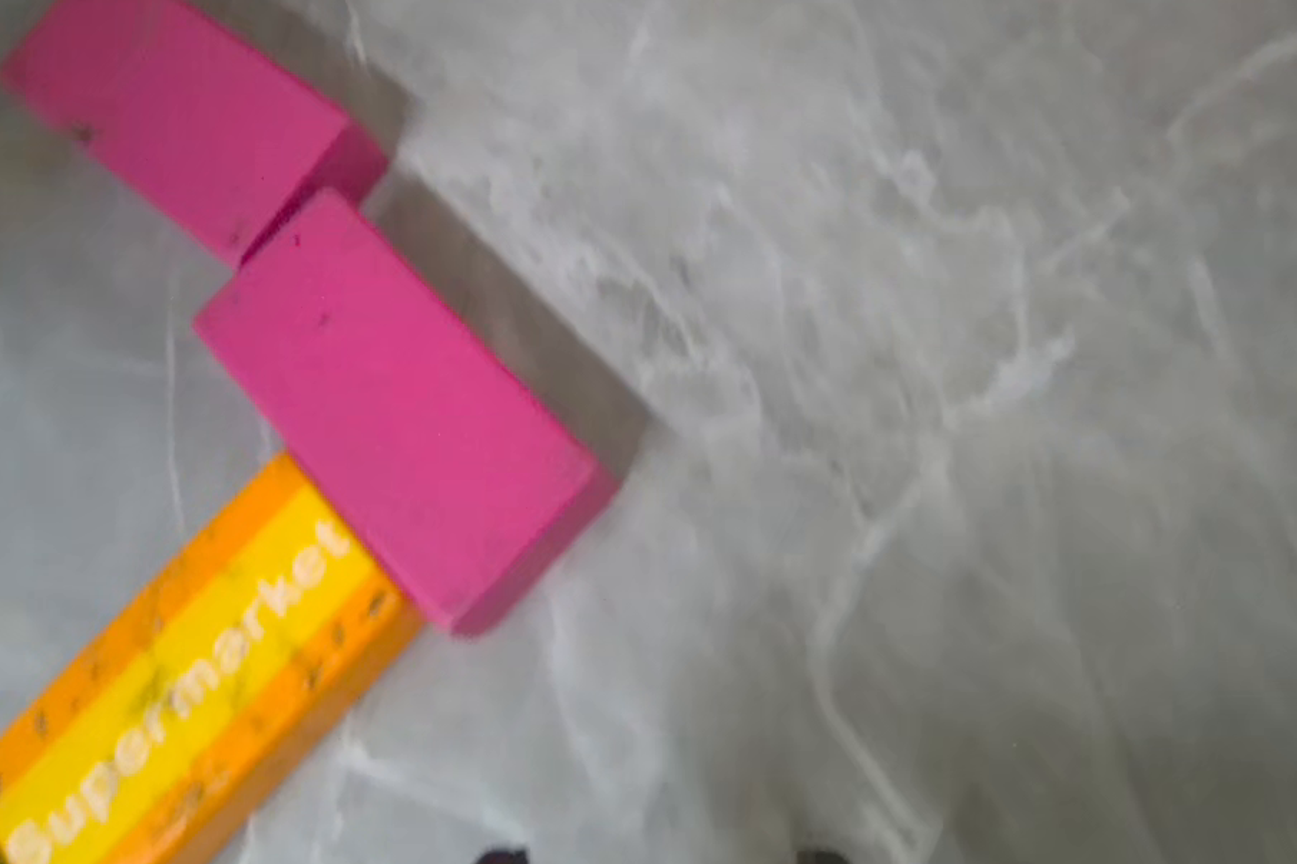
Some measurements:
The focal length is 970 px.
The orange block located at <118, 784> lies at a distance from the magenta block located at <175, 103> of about 9.4cm.
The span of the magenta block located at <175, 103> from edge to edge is 2.7cm.
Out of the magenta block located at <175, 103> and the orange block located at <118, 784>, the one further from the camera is the magenta block.
